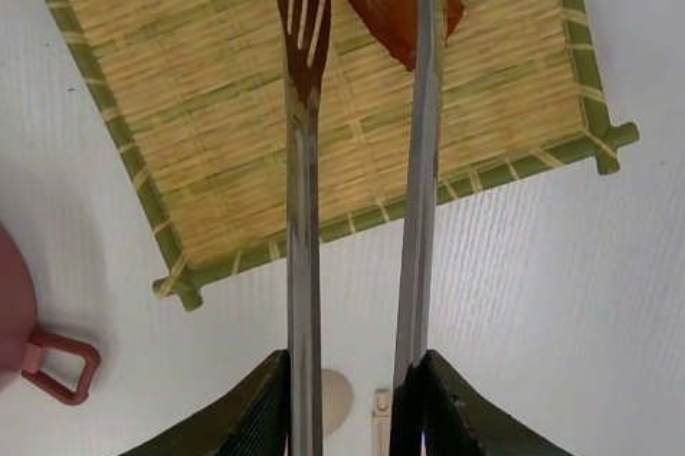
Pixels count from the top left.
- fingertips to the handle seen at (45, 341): 21.7 cm
